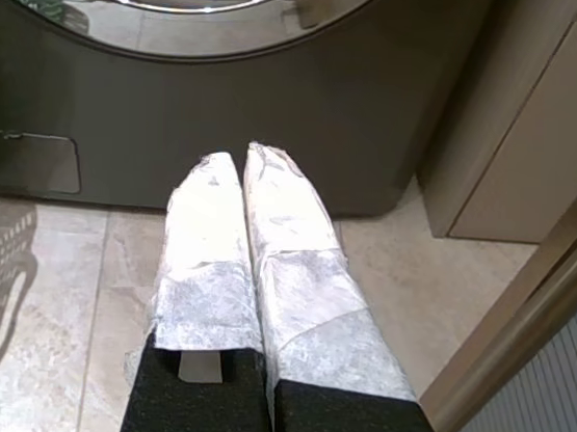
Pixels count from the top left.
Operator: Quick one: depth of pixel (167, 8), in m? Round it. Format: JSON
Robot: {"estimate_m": 0.66}
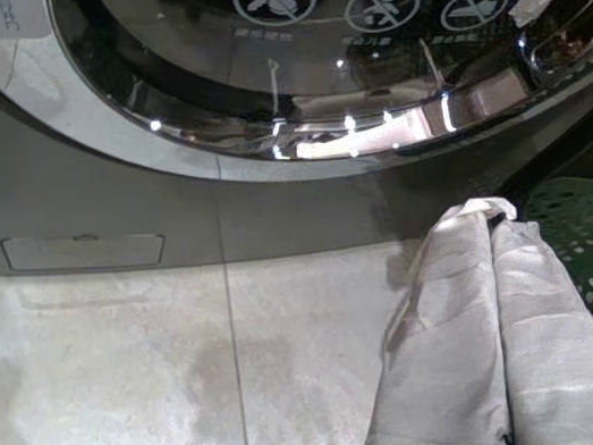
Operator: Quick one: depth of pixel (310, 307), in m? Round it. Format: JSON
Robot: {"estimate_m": 1.05}
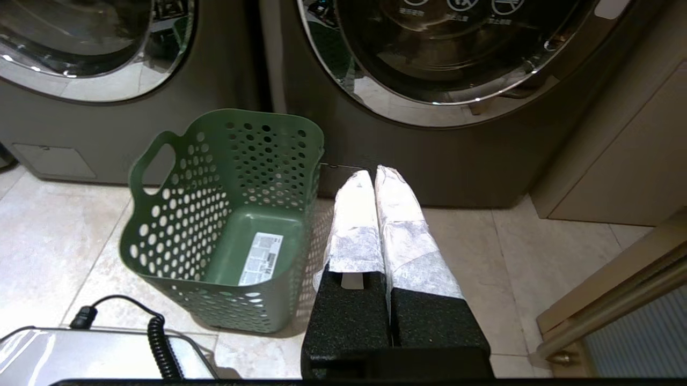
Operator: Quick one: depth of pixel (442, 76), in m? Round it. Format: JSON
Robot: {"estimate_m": 0.66}
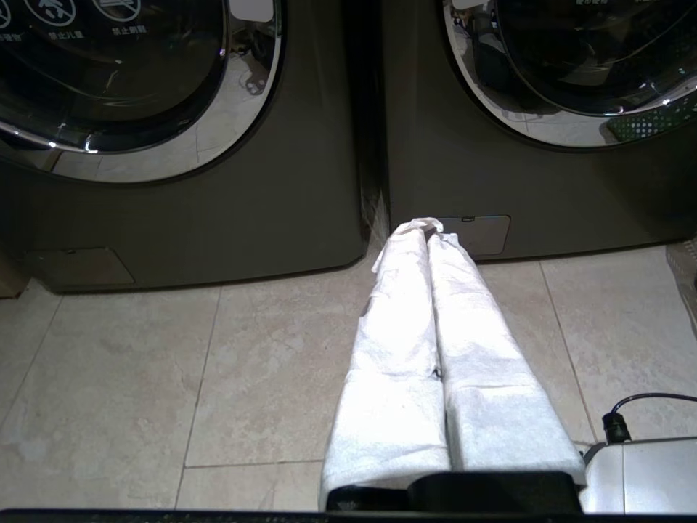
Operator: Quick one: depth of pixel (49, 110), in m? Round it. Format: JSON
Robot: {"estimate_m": 0.70}
